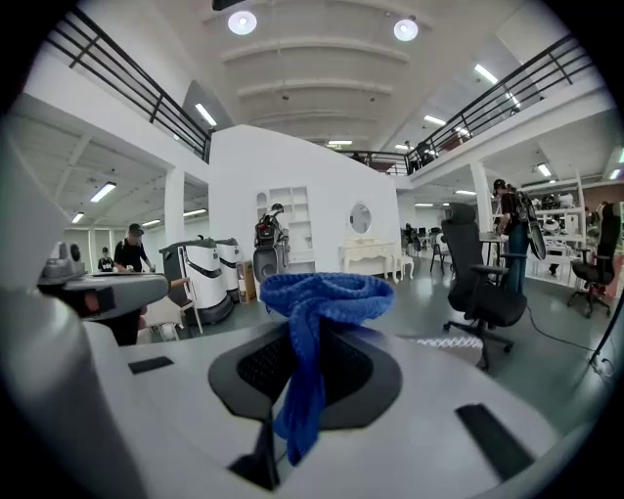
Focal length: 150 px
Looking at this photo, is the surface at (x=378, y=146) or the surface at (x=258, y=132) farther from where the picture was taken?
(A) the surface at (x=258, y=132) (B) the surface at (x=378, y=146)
(B)
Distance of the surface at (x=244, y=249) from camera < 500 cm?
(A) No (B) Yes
(B)
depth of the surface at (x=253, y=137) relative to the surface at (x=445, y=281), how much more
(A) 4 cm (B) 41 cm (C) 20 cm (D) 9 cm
(B)
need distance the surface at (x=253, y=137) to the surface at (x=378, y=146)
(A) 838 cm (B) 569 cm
(B)
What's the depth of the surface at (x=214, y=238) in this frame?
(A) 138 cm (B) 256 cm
(B)
